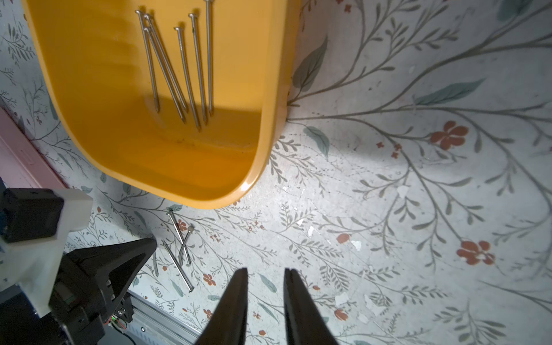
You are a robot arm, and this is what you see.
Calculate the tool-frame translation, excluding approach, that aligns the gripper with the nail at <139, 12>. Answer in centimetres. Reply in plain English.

To center the nail at <139, 12> on the tool axis, the gripper moves 10.5 cm left and 12.3 cm up.

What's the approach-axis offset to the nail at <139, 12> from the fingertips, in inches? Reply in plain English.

Ignoring sideways offset, the nail at <139, 12> is ahead of the fingertips along the gripper's pointing direction by 5.0 in.

